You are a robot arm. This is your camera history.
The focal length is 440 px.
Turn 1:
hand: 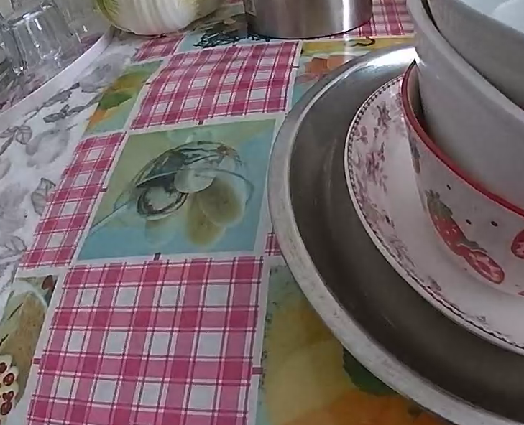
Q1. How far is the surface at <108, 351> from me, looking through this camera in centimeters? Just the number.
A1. 20.8

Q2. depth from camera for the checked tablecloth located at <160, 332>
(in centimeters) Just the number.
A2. 20.9

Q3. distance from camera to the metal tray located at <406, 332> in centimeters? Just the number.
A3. 12.8

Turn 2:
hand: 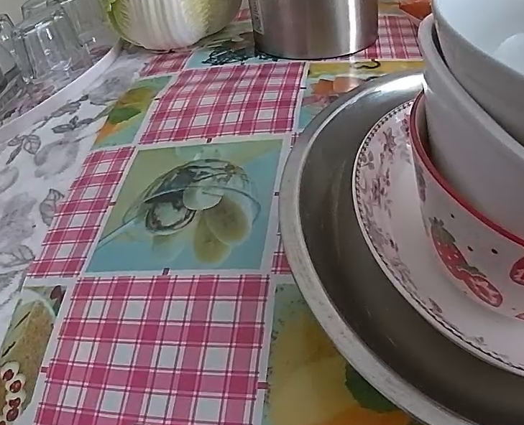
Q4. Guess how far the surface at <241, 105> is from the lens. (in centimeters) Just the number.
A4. 34.9

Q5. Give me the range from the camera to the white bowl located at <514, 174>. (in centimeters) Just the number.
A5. 9.6

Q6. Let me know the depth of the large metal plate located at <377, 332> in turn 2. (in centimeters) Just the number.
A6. 13.8

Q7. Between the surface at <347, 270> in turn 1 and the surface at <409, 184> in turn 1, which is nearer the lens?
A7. surface at <347, 270> in turn 1

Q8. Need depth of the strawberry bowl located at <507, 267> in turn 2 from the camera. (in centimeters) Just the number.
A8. 12.0

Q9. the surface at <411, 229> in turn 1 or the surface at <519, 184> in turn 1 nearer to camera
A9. surface at <519, 184> in turn 1

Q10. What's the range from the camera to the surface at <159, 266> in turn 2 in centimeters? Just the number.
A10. 25.0

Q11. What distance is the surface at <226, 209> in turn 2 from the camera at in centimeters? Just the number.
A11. 27.2

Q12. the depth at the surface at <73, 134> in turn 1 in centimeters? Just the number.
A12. 35.4

